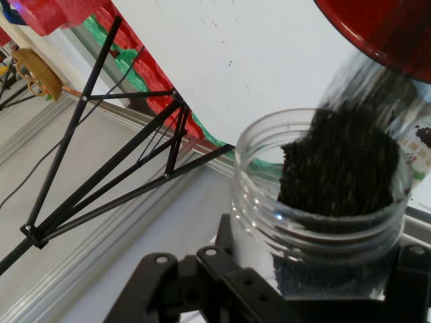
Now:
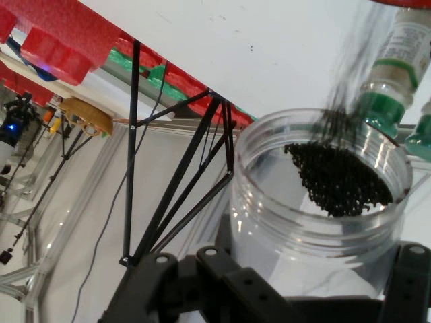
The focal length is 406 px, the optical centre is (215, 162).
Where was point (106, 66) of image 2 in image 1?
[78, 30]
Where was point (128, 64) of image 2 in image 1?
[102, 37]
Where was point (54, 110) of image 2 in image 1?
[5, 56]
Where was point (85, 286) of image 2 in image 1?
out of view
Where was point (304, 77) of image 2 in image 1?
[268, 108]
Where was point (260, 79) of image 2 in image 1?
[228, 96]
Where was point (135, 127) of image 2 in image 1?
[86, 99]
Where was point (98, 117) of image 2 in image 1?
[49, 78]
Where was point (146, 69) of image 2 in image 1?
[117, 49]
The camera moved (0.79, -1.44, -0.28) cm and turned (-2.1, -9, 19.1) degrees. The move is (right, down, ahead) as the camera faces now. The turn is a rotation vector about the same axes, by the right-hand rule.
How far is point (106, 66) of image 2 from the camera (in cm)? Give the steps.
Same point in image 1: (78, 30)
Lens distortion: small
Corrected for the turn = (78, 30) rotated by (2.1, 9, -19.1) degrees = (108, 60)
Disparity in y = 60 - 66 = -6 px, too small to triangulate
Estimated depth ~ 122.2 cm
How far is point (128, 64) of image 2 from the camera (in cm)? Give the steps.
Same point in image 1: (102, 37)
Lens distortion: small
Corrected for the turn = (102, 37) rotated by (2.1, 9, -19.1) degrees = (131, 58)
Disparity in y = 58 - 64 = -6 px, too small to triangulate
Estimated depth ~ 113.6 cm
